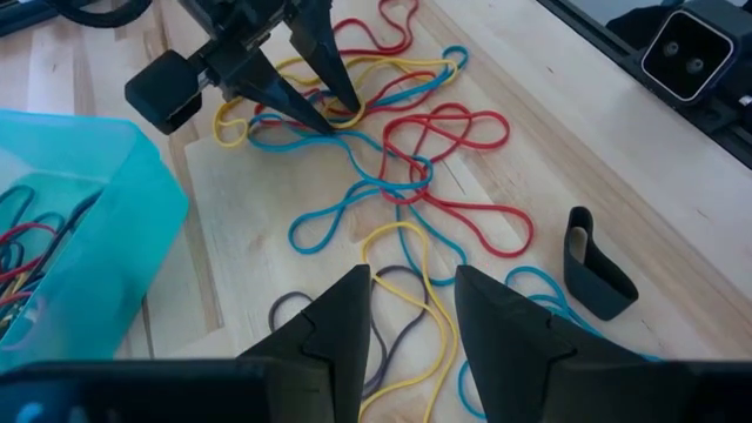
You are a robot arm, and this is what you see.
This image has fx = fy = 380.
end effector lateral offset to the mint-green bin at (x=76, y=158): Left: 226mm
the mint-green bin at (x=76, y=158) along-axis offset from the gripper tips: 168mm
